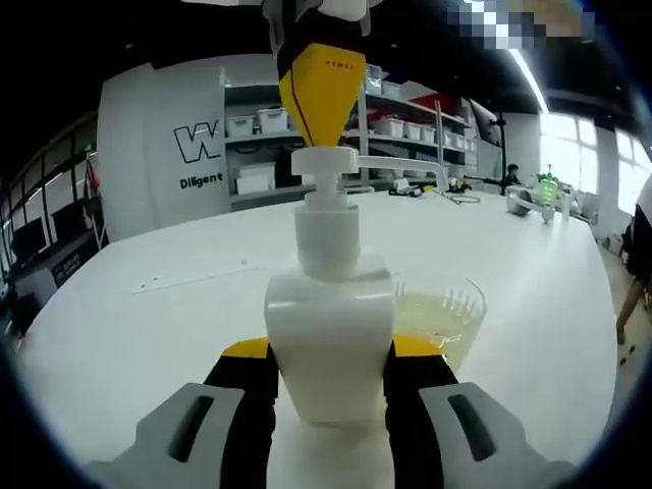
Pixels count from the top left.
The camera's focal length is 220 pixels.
Depth to the bottle at (330, 341), please.
85mm
Give me the depth of the pump at (326, 162).
88mm
is the surface at (202, 205) behind the spout at (406, 163) depth-wise
Write 1 for yes and 0 for no.
1
